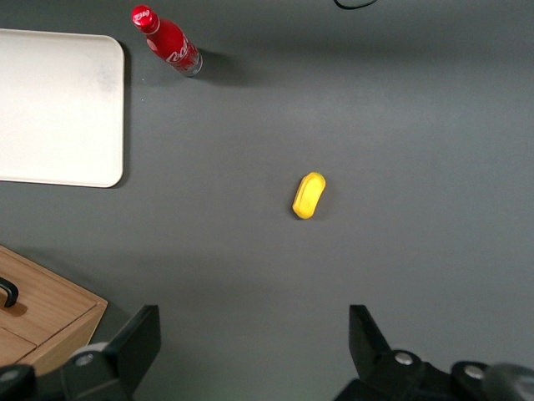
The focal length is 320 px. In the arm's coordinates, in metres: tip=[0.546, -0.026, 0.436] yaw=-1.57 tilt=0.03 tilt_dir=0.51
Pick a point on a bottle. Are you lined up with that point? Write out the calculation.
Bottle: pixel (168, 41)
Where the gripper would land: (270, 205)
Gap right in the picture: about -0.133 m
Gap up in the picture: about 0.244 m
Picture right, in the arm's axes = (cos(yaw), sin(yaw)) = (cos(-1.57), sin(-1.57)) = (0.001, -1.000)
Picture up, in the arm's axes = (-sin(yaw), cos(yaw)) = (1.000, 0.001)
Move = gap right * picture right + gap up * picture up = -0.133 * (0.001, -1.000) + 0.244 * (1.000, 0.001) = (0.244, 0.133) m
Goal = tip + move = (0.546, -0.026) + (0.244, 0.133) = (0.790, 0.107) m
Distance to move = sqrt(0.244^2 + 0.133^2) = 0.278 m
Lined up (within 0.02 m)? 0.278 >= 0.02, so no
